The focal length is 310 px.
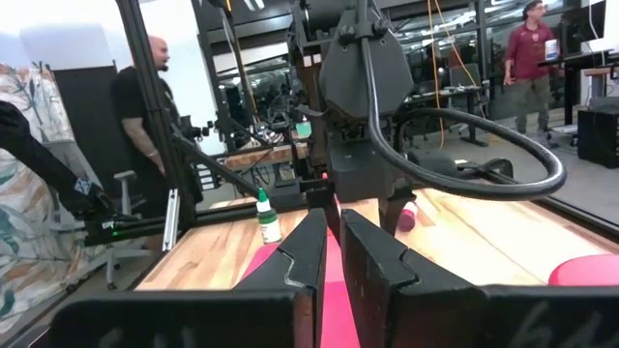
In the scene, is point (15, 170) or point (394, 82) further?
point (15, 170)

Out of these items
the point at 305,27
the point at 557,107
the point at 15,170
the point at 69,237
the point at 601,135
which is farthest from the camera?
the point at 557,107

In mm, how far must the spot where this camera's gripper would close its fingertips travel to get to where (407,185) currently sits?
224

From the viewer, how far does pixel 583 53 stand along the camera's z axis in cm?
345.0

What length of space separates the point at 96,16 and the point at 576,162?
510.0 cm

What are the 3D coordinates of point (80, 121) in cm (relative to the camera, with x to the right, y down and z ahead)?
(-211.8, -47.4, 291.4)

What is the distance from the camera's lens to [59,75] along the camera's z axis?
2831mm

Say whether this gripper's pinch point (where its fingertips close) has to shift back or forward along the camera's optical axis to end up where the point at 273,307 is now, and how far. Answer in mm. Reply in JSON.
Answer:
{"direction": "back", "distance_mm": 74}

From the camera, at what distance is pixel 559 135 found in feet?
12.301

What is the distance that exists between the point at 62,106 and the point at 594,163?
501.9 centimetres

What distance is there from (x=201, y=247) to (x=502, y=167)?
70.2cm

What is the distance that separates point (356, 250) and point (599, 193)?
3220mm

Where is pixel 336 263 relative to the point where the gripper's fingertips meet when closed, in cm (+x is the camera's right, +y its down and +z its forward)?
(3.5, 12.7, 39.0)

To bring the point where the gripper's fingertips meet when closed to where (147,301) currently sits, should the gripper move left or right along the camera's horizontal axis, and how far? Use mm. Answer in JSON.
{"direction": "left", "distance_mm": 28}

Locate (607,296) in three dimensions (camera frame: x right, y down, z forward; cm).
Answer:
(3.4, 1.4, 3.5)

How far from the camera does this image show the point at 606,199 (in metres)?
2.275

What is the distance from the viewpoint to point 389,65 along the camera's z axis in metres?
0.219

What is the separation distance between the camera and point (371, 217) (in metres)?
0.648

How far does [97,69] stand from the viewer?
3026mm

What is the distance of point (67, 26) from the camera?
3.097 m

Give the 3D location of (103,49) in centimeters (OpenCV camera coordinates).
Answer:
(-210.5, -126.0, 321.0)

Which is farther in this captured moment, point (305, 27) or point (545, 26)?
point (545, 26)

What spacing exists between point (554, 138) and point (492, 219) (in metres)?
4.356

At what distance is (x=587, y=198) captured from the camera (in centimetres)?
234.5

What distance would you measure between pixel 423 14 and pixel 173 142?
4.829 metres

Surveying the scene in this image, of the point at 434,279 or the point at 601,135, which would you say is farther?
the point at 601,135

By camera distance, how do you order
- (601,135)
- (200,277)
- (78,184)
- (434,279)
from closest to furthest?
(434,279) < (200,277) < (78,184) < (601,135)
